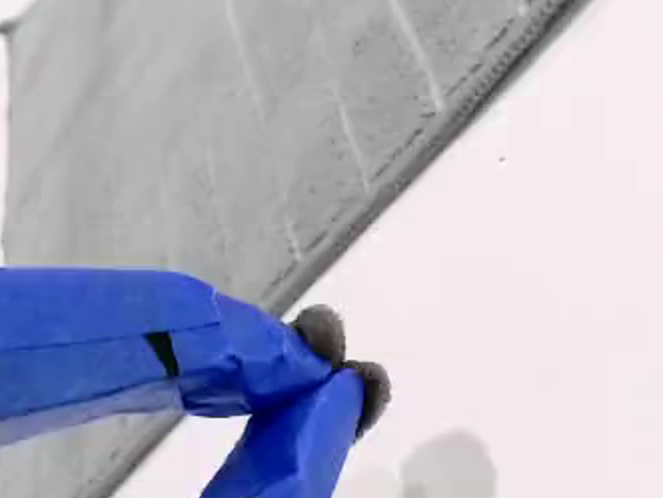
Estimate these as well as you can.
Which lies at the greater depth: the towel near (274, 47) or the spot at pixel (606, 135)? That would be the towel near (274, 47).
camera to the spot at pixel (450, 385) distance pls 0.163 m, roughly.
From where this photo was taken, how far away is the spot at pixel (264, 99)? Depth: 0.260 m.
